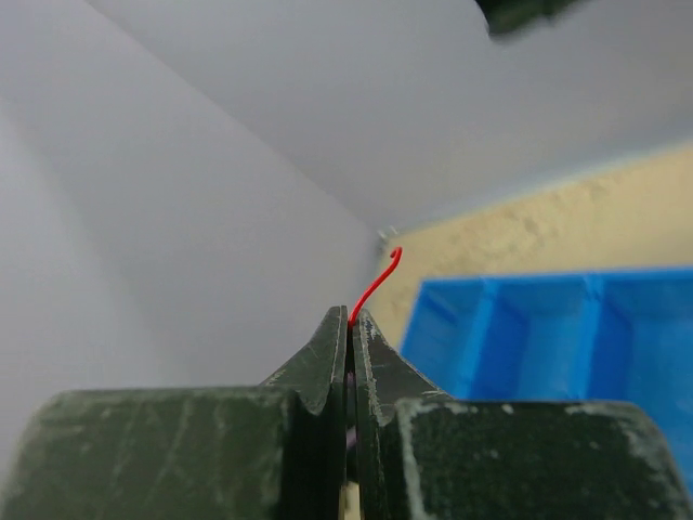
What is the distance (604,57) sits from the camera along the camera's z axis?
0.62m

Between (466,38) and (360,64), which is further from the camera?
(360,64)

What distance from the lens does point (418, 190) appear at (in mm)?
982

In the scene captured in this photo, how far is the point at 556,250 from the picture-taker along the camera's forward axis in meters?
0.73

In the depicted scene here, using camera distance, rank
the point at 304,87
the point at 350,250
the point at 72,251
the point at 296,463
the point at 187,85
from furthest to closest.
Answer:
the point at 350,250
the point at 187,85
the point at 304,87
the point at 72,251
the point at 296,463

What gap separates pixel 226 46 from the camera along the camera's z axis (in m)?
0.79

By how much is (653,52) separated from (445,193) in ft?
1.47

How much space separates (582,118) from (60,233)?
890mm

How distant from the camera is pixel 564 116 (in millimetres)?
715

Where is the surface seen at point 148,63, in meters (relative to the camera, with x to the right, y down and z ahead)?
(-0.415, -0.409, 0.847)

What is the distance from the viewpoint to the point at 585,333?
513 millimetres

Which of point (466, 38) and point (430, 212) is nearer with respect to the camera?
point (466, 38)

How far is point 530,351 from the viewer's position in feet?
2.21

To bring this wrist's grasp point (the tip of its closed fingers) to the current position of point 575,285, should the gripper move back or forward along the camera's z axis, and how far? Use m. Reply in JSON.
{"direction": "forward", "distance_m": 0.417}

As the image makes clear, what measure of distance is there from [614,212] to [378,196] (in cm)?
51.8

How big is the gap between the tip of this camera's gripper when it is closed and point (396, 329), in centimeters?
79.3

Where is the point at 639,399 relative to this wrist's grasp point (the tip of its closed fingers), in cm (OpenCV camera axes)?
(36.1, 15.0, 38.3)

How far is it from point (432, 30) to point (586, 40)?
0.22 metres

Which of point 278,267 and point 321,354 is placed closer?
point 321,354

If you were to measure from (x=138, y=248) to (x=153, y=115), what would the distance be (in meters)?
0.27

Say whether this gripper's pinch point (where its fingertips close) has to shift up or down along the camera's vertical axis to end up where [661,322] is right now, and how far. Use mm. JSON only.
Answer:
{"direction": "down", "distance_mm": 55}

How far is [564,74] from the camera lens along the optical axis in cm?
65.6

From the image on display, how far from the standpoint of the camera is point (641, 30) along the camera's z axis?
57.7 centimetres

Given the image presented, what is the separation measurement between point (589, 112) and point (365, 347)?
2.483 ft

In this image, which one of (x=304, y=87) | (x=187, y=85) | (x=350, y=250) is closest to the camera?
(x=304, y=87)

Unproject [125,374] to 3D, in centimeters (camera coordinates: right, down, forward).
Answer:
(-39.3, 18.4, 72.1)

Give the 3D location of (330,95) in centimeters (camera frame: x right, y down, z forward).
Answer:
(-4.7, -33.2, 82.6)
